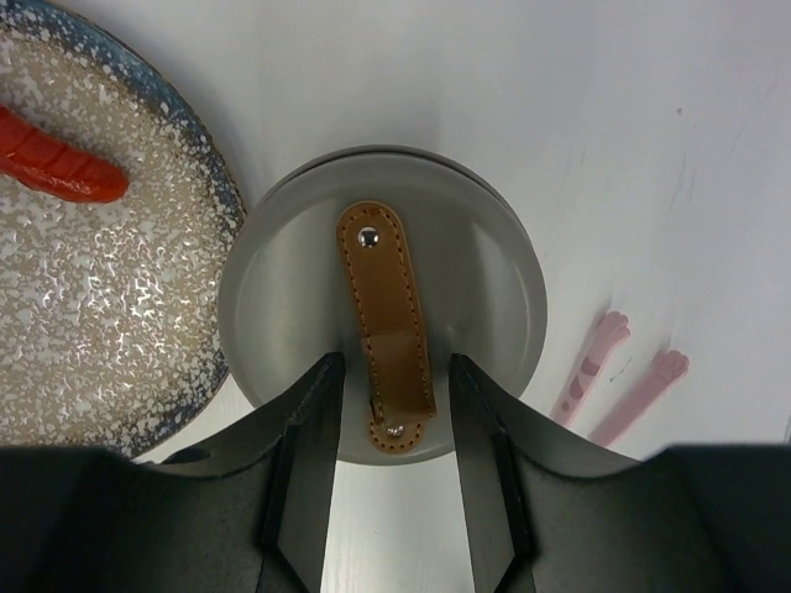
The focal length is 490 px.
Relative to where the hand is now, is the grey disc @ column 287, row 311 left or right? Answer: left
In the left-right direction, how far is the red sausage from the fingers? Round it. Answer: 18 cm to the left
How much do the fingers need to go left or right to get in line with the speckled plate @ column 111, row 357? Round it. Answer: 18 cm to the left
